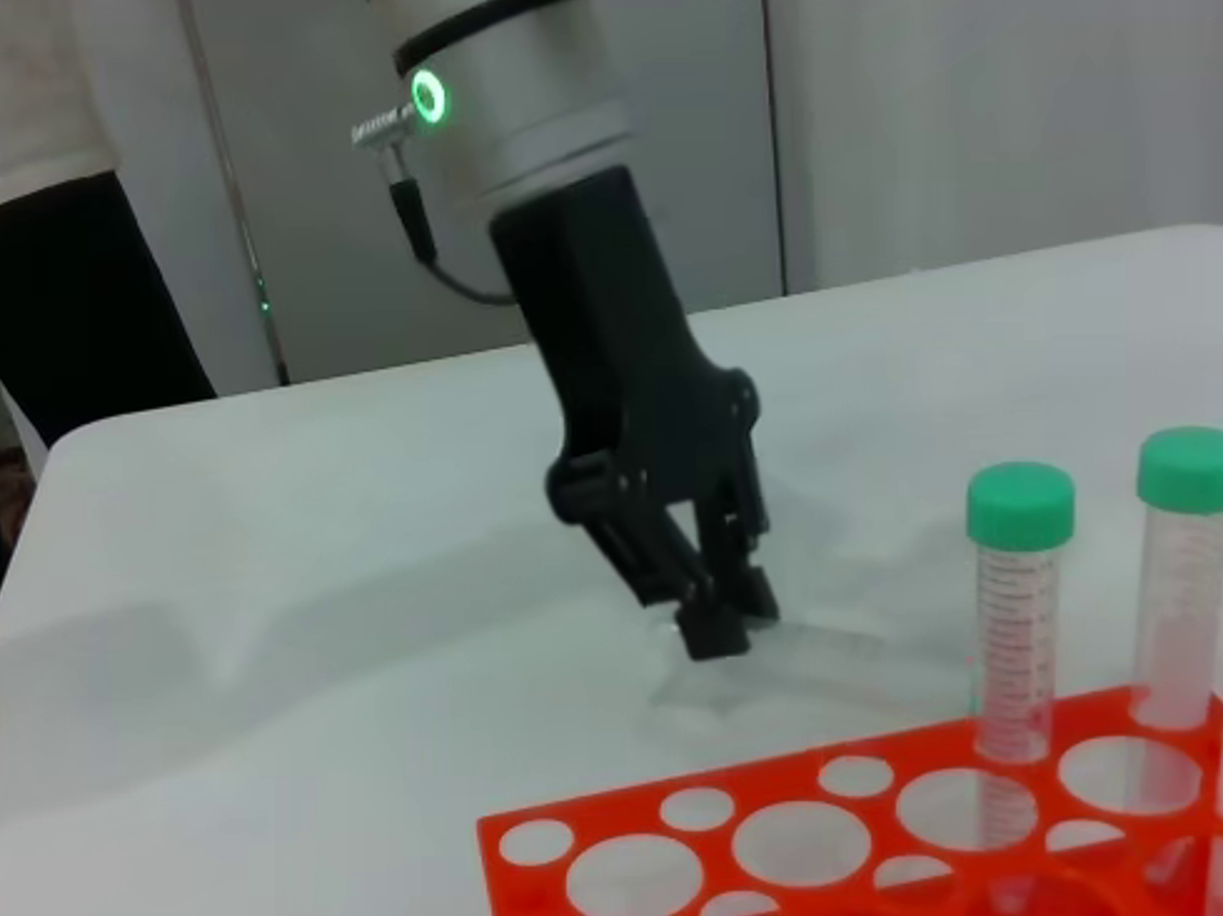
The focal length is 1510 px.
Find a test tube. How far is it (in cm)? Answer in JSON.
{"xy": [1019, 502], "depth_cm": 29.0}
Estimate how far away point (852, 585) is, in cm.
54.3
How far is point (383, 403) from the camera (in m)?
0.726
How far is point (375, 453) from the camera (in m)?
0.679
